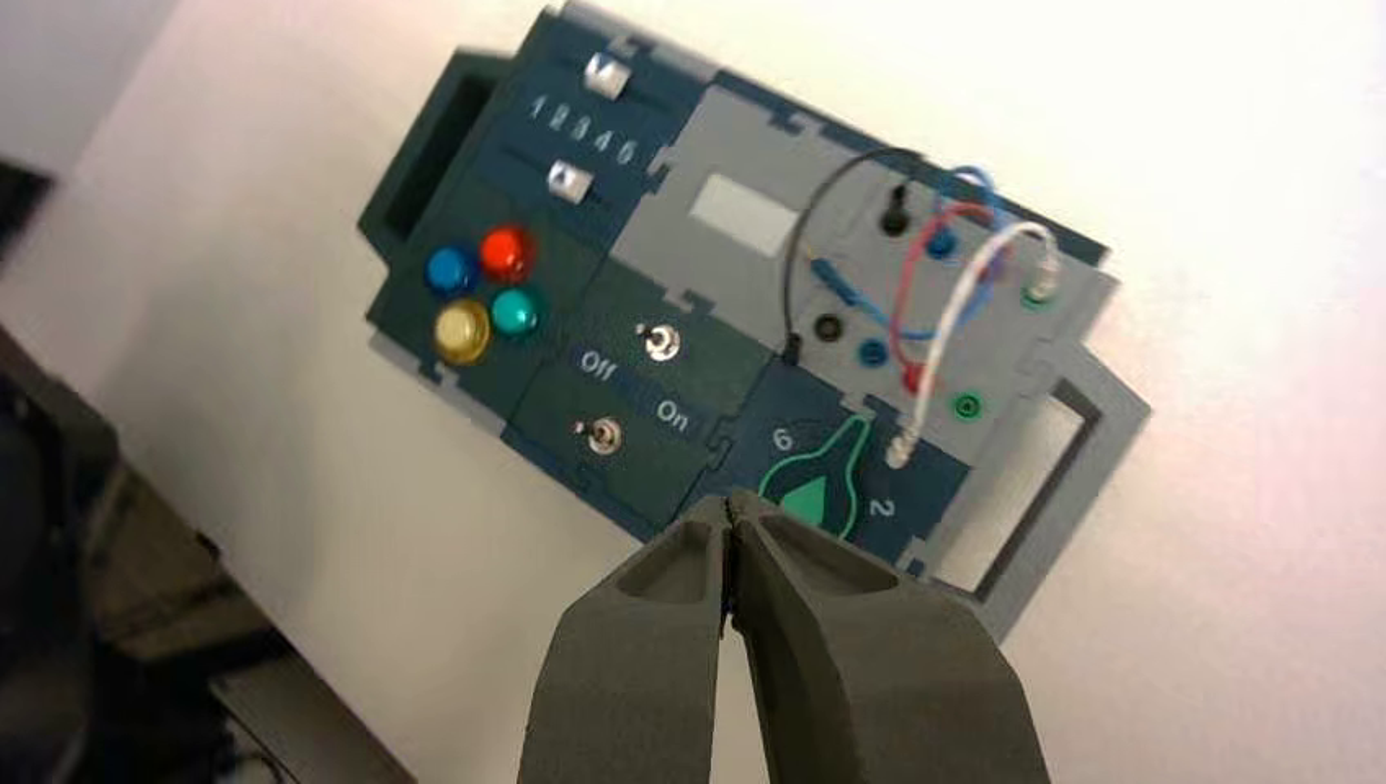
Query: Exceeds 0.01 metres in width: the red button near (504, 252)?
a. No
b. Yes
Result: b
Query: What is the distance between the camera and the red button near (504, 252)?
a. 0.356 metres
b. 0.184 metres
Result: a
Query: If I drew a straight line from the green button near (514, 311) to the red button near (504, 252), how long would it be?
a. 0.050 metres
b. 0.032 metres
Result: b
